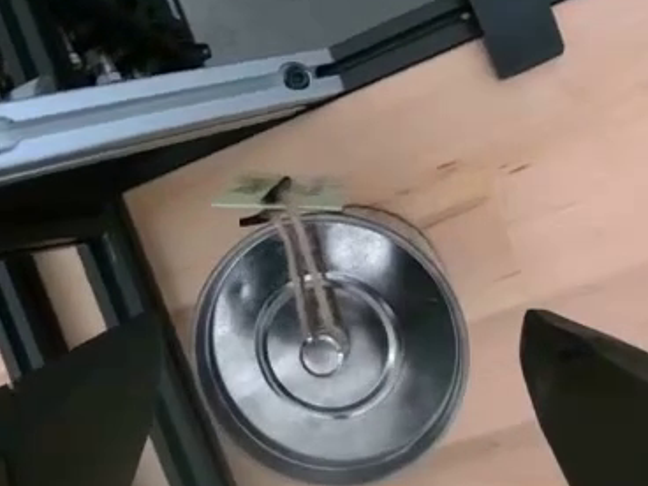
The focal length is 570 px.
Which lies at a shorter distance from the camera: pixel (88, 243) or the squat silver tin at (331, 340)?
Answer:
The squat silver tin at (331, 340) is nearer the lens.
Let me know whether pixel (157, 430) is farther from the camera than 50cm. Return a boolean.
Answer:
False
